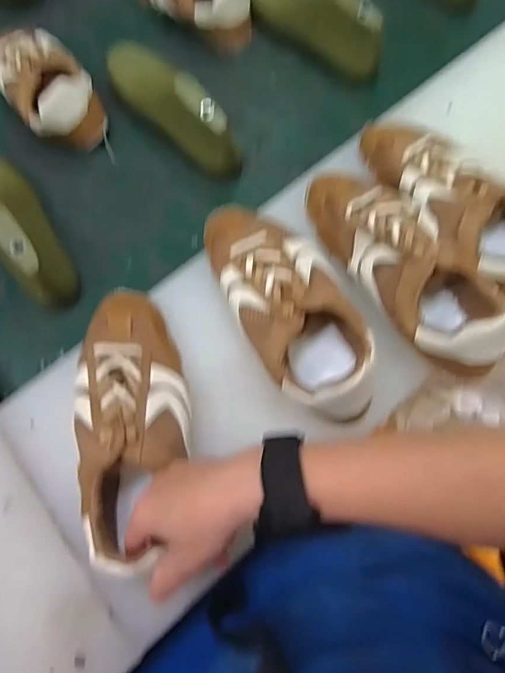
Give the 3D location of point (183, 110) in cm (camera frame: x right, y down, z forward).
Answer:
(-8.0, -26.2, 51.4)

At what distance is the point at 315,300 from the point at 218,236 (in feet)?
0.40

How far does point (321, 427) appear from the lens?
1.396ft

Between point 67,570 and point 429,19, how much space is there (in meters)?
0.82

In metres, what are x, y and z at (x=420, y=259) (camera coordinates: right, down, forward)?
(0.144, -0.067, 0.403)

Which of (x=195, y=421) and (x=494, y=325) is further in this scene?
(x=195, y=421)

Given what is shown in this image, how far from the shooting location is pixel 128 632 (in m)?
0.39

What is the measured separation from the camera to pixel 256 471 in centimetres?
29.3

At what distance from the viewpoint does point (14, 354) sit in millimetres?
499

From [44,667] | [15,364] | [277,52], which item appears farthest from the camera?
[277,52]

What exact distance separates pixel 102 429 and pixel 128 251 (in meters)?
0.26

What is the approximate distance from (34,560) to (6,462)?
0.09 metres

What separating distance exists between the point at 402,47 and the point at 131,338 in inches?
21.68

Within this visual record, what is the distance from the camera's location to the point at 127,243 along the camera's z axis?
543 millimetres

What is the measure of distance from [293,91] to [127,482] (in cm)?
54.8

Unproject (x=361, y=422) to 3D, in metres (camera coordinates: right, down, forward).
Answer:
(0.096, 0.074, 0.423)

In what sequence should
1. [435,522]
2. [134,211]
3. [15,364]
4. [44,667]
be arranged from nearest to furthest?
[435,522] → [44,667] → [15,364] → [134,211]

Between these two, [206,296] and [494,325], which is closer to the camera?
[494,325]

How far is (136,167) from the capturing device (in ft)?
1.92

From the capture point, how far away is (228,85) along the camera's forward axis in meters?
0.62

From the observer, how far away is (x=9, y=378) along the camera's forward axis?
1.594 feet

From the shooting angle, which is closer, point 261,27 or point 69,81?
point 69,81

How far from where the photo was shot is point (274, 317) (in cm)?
40.8
